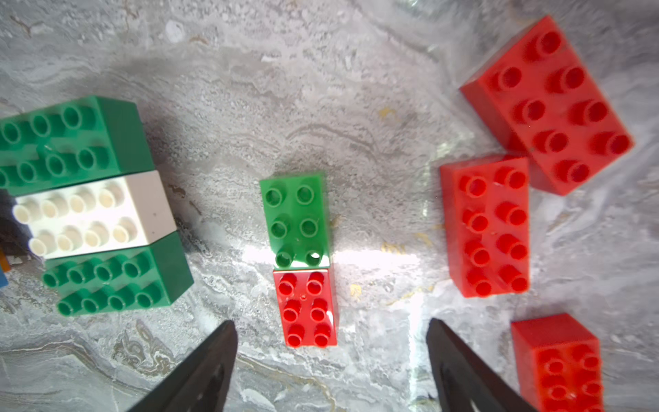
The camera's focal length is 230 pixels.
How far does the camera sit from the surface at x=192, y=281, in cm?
about 14cm
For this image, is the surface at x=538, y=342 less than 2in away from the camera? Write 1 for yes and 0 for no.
0
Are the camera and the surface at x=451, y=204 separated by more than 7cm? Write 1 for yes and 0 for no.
1
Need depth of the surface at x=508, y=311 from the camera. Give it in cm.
about 14cm
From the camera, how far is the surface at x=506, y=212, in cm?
about 10cm
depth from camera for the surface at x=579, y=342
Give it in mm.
about 120mm
